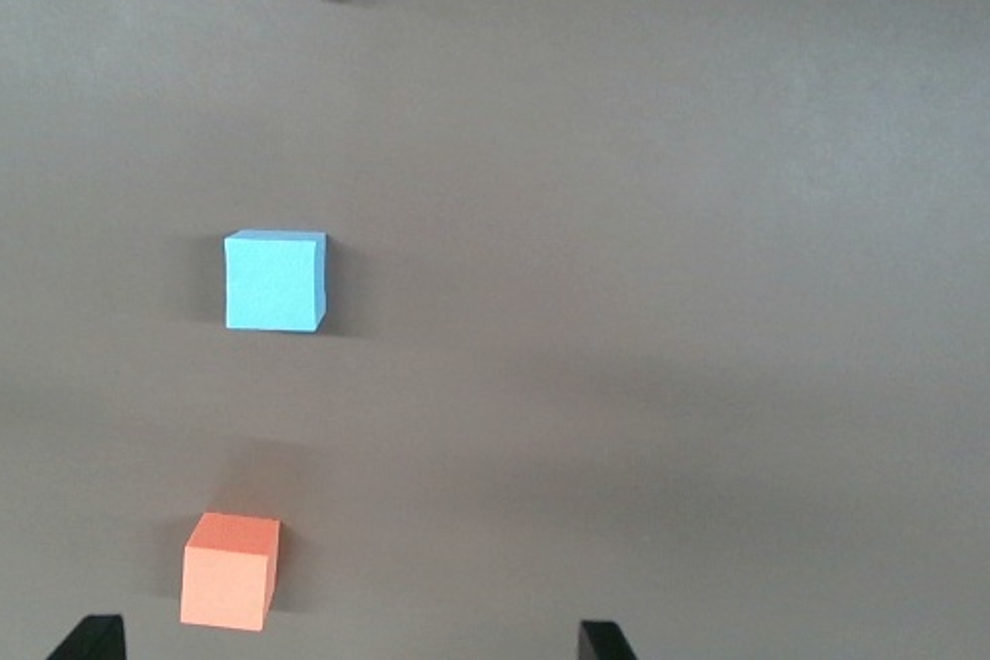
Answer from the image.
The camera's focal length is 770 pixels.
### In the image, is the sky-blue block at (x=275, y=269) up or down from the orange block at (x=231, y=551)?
Up

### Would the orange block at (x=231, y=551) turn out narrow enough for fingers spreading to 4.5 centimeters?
No

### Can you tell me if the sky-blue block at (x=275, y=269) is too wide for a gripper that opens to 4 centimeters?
Yes

